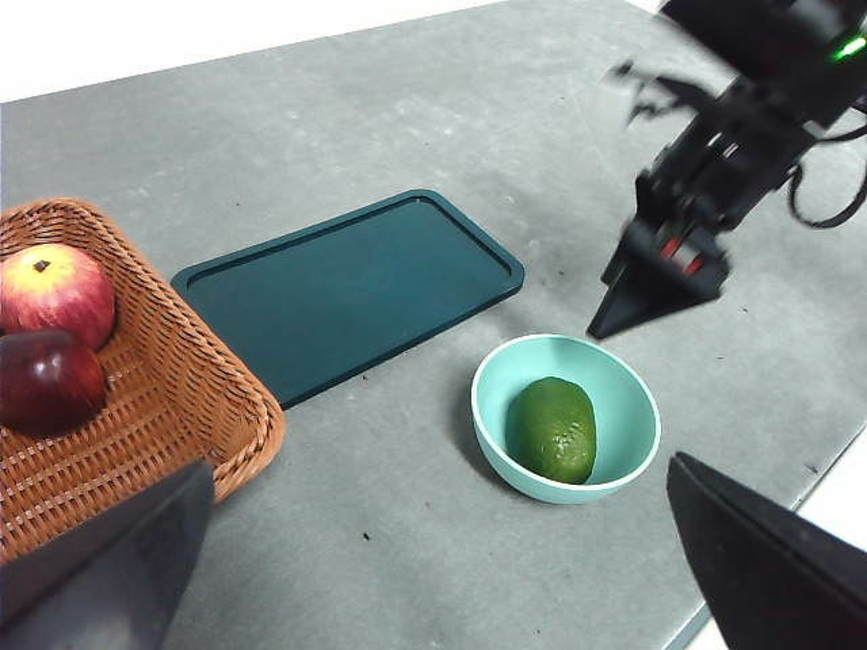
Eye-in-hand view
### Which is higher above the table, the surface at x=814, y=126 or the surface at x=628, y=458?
surface at x=814, y=126

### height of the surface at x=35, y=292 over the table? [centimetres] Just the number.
7.3

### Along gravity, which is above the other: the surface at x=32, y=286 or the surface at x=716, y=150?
surface at x=716, y=150

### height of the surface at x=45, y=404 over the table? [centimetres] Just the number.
4.9

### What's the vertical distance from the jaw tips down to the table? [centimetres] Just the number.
25.5

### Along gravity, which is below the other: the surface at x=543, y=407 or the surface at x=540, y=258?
surface at x=540, y=258

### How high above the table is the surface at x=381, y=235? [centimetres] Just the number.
0.0

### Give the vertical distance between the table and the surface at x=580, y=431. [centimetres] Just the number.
4.6

